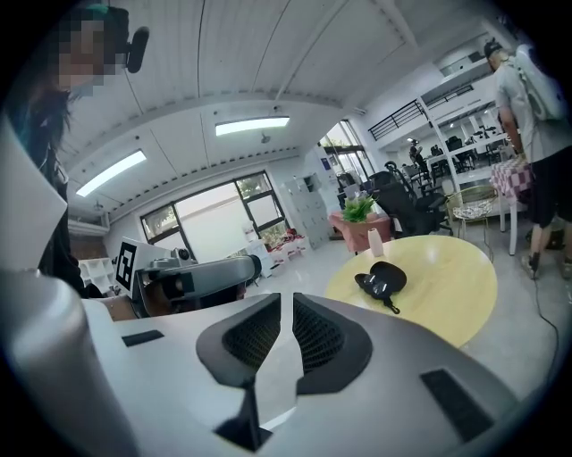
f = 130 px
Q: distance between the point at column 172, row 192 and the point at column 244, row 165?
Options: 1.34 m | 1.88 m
1.88 m

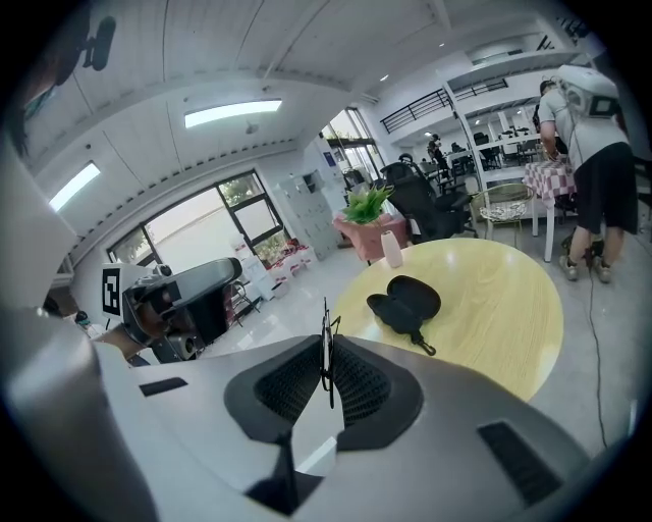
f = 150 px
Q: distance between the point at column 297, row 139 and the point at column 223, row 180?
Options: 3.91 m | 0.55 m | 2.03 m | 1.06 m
2.03 m

